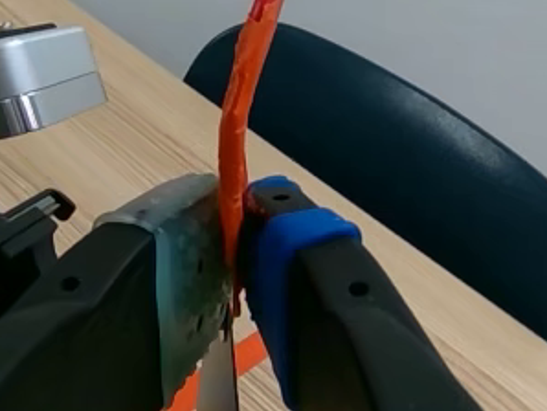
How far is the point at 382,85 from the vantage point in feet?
2.22

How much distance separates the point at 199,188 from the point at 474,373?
43.8 cm

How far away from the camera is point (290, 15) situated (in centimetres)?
101.8

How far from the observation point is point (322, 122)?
0.69m

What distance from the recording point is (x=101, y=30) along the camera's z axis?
76.0cm

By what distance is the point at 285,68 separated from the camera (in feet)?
2.30

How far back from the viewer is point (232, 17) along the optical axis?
1003mm

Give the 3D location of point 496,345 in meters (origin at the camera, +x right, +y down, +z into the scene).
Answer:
(0.169, 0.106, 0.540)

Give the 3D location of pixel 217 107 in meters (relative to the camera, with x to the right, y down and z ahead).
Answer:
(-0.055, -0.097, 0.713)

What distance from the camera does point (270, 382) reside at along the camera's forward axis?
461mm

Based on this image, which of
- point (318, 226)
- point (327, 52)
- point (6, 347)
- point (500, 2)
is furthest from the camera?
point (500, 2)

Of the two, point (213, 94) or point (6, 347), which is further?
point (213, 94)

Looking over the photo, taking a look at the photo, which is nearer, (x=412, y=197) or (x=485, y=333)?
(x=485, y=333)

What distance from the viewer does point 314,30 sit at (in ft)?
3.42

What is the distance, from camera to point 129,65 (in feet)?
2.36

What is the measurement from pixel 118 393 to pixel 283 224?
0.03m

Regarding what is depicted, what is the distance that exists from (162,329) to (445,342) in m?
0.45

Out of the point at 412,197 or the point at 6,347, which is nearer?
the point at 6,347

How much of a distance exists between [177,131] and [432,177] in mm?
234

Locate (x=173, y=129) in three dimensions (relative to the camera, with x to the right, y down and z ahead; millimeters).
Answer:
(-90, -69, 654)

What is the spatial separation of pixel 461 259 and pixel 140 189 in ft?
0.92

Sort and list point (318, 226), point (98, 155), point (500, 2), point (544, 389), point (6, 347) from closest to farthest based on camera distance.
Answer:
point (6, 347) < point (318, 226) < point (544, 389) < point (98, 155) < point (500, 2)

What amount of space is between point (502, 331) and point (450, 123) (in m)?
0.20
